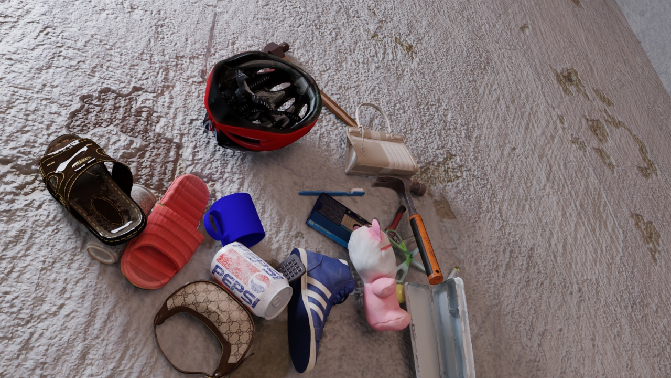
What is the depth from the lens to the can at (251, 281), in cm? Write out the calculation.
Edges: (218, 250), (284, 309)
Physical size across the line of sight ~ 15.1 cm
Apparent size = sqrt((284 - 218)**2 + (309 - 250)**2) = 89 px
Focal length ~ 480 px
Distance from the camera = focal length * physical size / apparent size = 480 * 15.1 / 89 = 81.4 cm
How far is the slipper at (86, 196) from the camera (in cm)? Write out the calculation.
Edges: (50, 143), (141, 232)
Physical size across the line of sight ~ 20.6 cm
Apparent size = sqrt((141 - 50)**2 + (232 - 143)**2) = 127 px
Distance from the camera = focal length * physical size / apparent size = 480 * 20.6 / 127 = 77.9 cm
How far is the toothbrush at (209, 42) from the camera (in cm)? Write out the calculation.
Edges: (216, 12), (202, 79)
Physical size across the line of sight ~ 14.6 cm
Apparent size = sqrt((216 - 202)**2 + (79 - 12)**2) = 68 px
Distance from the camera = focal length * physical size / apparent size = 480 * 14.6 / 68 = 103.1 cm
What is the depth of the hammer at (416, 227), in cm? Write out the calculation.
Edges: (379, 176), (440, 282)
Physical size across the line of sight ~ 27.2 cm
Apparent size = sqrt((440 - 379)**2 + (282 - 176)**2) = 122 px
Distance from the camera = focal length * physical size / apparent size = 480 * 27.2 / 122 = 107.0 cm
